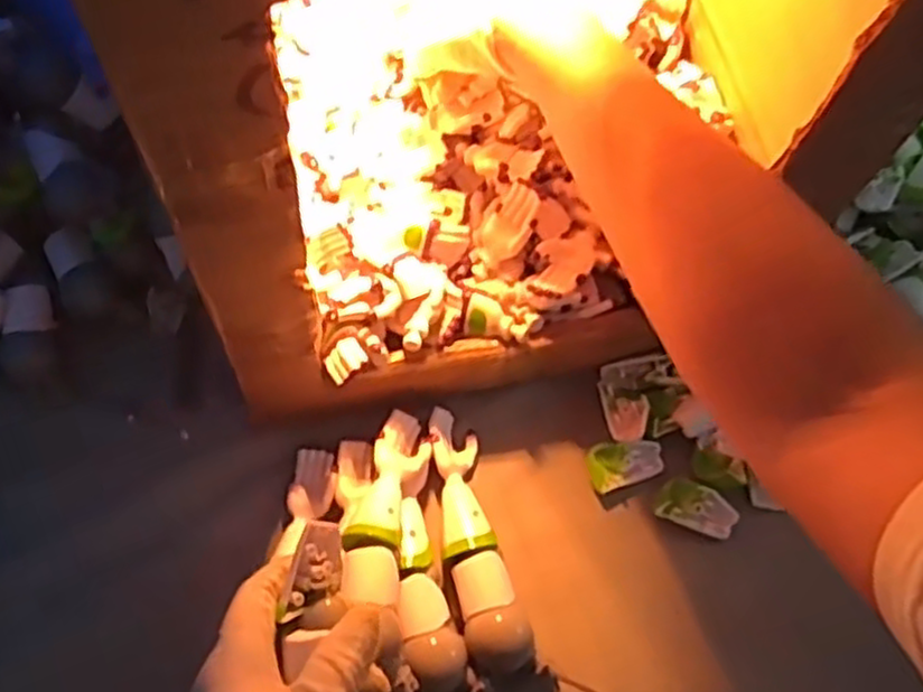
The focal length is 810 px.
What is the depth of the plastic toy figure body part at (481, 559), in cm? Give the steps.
Edge pixels: (432, 411), (510, 676)
Actual size ≈ 16.0 cm
Apparent size = √((510 − 432)² + (676 − 411)²) = 276 px
Depth = focal length × actual size / apparent size = 810 × 16.0 / 276 = 47.0 cm
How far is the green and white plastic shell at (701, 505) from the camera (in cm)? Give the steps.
Edge pixels: (659, 492), (737, 524)
Actual size ≈ 4.9 cm
Apparent size = √((737 − 659)² + (524 − 492)²) = 84 px
Depth = focal length × actual size / apparent size = 810 × 4.9 / 84 = 47.3 cm
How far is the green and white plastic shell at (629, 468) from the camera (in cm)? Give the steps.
Edge pixels: (588, 474), (661, 450)
Actual size ≈ 4.6 cm
Apparent size = √((661 − 588)² + (474 − 450)²) = 77 px
Depth = focal length × actual size / apparent size = 810 × 4.6 / 77 = 48.4 cm
